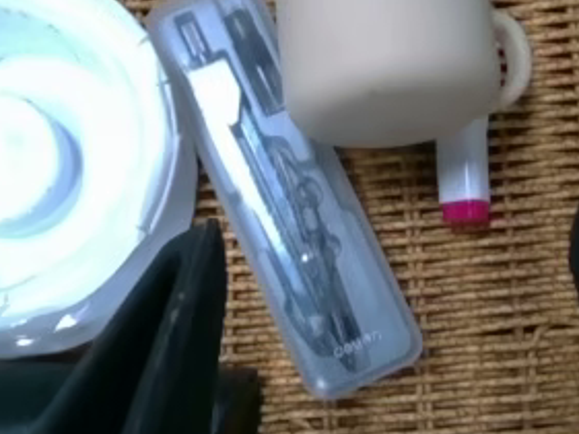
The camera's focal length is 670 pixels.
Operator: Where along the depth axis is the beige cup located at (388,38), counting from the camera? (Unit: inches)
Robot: 6.0 inches
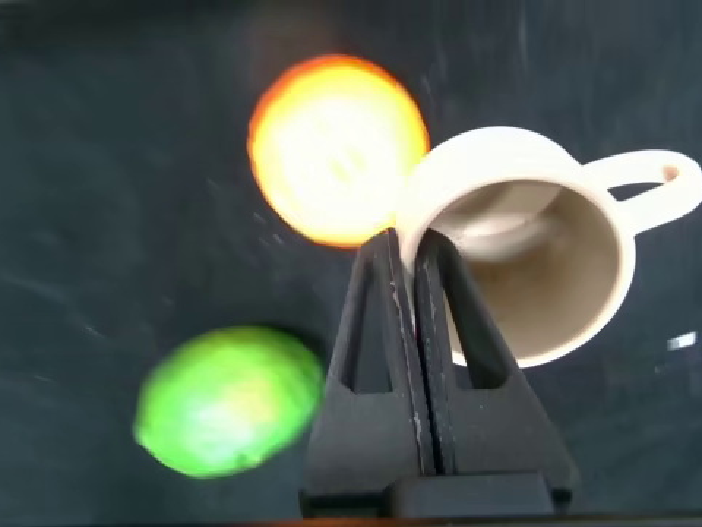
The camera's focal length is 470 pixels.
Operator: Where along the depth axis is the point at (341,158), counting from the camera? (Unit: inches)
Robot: 7.0 inches
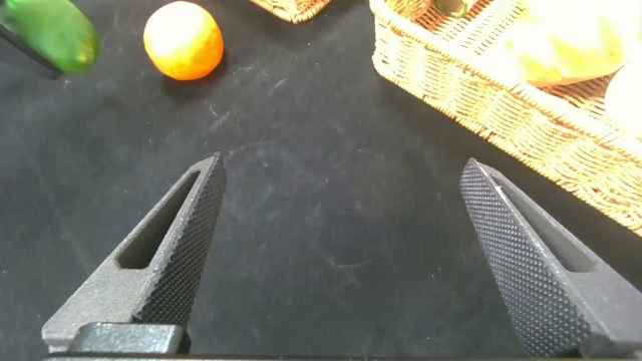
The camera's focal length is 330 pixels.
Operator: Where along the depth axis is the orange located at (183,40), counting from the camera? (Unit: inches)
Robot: 11.8 inches
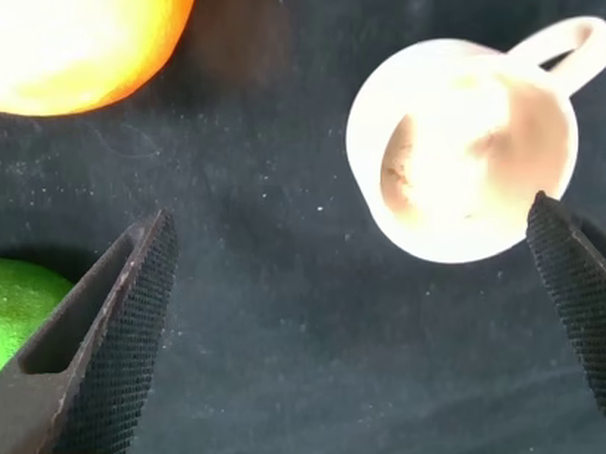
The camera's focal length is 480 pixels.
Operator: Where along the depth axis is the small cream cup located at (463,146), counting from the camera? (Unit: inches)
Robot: 5.4 inches
